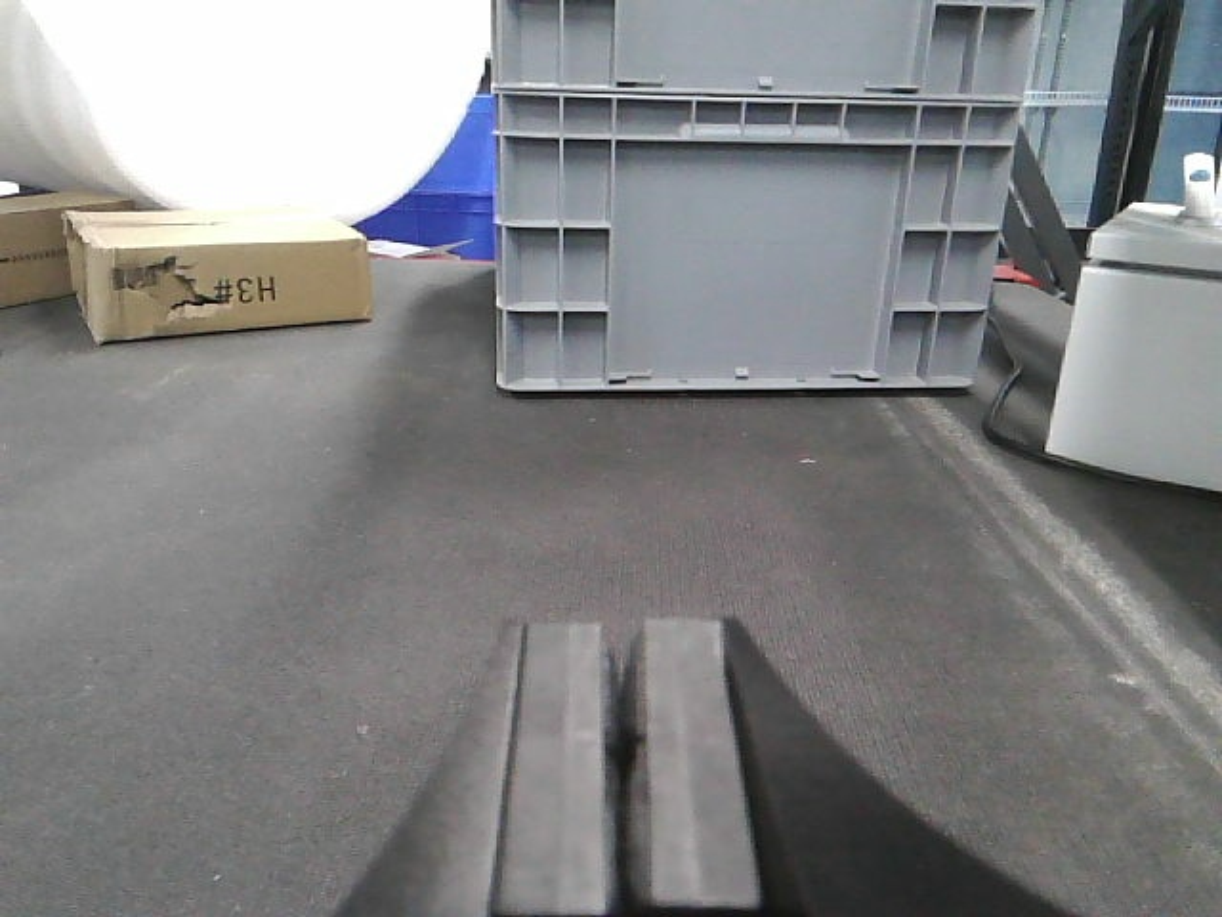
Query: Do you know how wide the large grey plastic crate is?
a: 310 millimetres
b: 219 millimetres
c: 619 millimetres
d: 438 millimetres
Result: b
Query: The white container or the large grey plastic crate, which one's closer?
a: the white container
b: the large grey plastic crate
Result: a
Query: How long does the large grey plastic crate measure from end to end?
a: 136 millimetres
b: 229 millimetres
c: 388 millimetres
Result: c
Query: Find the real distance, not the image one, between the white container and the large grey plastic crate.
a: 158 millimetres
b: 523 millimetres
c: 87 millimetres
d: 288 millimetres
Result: d
